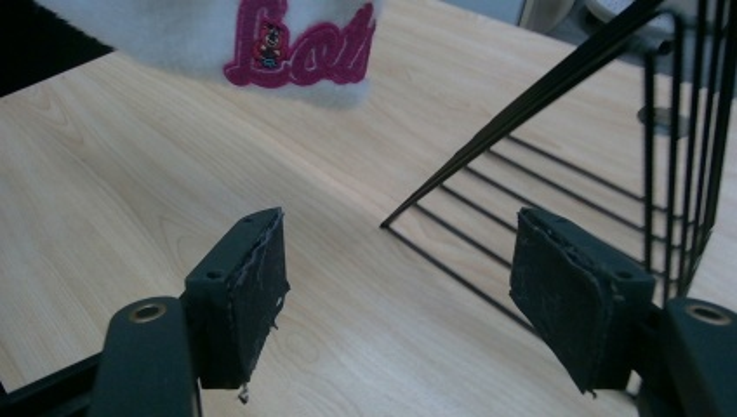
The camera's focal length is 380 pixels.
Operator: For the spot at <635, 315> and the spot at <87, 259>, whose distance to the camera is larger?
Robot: Farther: the spot at <87, 259>
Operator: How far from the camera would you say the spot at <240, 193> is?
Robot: 31.4 centimeters or so.
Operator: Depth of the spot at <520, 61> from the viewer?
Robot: The spot at <520, 61> sits about 43.6 centimeters away.
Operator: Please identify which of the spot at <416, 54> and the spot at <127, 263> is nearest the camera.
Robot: the spot at <127, 263>
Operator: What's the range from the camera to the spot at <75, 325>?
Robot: Roughly 24.6 centimeters.
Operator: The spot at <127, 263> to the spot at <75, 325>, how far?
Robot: About 4.9 centimeters apart.
